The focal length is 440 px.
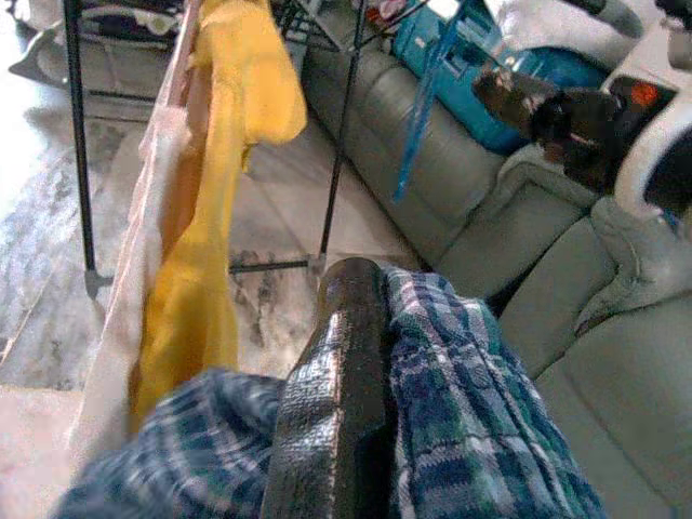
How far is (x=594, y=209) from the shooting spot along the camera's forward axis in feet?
3.122

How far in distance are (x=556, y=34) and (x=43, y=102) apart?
1.348 metres

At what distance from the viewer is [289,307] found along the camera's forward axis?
108.2 cm

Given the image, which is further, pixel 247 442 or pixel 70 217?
pixel 70 217

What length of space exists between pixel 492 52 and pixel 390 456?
1.199 metres

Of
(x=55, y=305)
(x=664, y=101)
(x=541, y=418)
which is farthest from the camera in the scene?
(x=55, y=305)

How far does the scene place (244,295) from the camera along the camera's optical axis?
1.054 m

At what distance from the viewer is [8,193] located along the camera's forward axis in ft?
3.232

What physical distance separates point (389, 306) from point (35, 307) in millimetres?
986

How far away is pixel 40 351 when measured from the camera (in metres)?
0.797

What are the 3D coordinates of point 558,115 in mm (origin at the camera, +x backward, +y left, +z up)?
(-207, -99, 69)

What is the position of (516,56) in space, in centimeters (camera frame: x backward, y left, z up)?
(-102.7, -39.3, 47.9)

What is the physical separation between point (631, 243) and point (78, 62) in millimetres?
1113

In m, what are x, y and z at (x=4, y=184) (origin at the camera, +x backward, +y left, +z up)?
(-0.996, 0.792, 0.172)

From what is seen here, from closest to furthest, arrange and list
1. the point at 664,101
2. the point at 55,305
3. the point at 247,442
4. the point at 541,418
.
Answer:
the point at 541,418
the point at 247,442
the point at 664,101
the point at 55,305

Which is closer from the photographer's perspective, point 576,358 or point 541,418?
point 541,418

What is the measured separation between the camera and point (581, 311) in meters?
0.990

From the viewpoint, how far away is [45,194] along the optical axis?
102.1 centimetres

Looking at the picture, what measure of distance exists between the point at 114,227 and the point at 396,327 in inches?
44.72

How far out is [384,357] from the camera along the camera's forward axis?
6.8 cm

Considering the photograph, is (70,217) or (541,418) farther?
(70,217)

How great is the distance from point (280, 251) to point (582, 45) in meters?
0.879

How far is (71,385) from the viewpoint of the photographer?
2.563 feet
